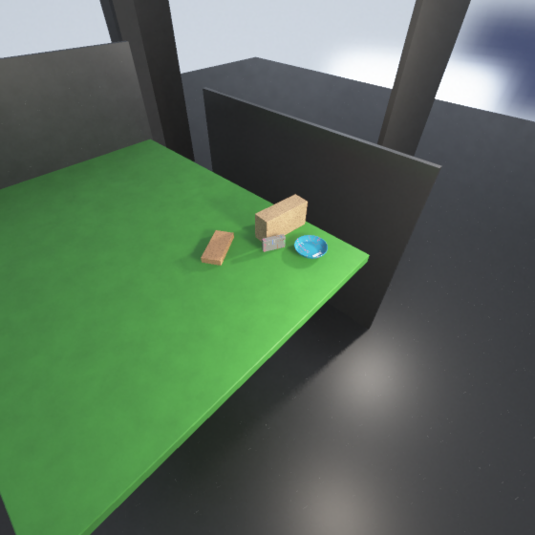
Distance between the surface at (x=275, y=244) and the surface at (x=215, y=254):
17 centimeters
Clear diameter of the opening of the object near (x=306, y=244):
9 centimeters
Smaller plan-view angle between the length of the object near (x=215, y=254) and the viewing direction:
11 degrees
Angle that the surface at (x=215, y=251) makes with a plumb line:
90 degrees
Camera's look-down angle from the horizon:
45 degrees
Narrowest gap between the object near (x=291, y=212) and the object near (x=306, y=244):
5 centimeters
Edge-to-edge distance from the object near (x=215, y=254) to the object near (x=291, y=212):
6 centimeters
